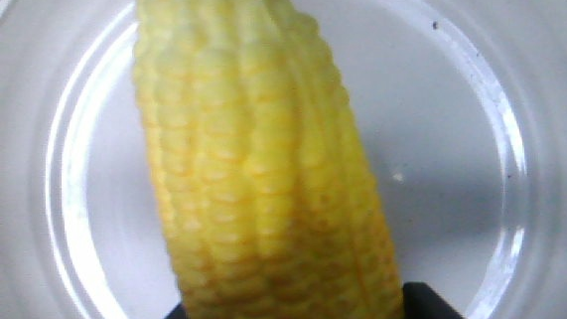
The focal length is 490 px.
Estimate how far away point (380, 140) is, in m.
0.155
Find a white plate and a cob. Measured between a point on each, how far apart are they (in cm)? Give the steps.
White plate: pixel (493, 101), depth ≈ 14.8 cm
Cob: pixel (276, 232), depth ≈ 8.6 cm
Difference in the image plane ≈ 7.1 cm
Depth difference = 14.8 - 8.6 = 6.2 cm
Straight-line distance = √(difference in the image plane² + depth difference²) = √(7.1² + 6.2²) = 9.4 cm
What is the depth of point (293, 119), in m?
0.084
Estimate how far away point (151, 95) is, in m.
0.084
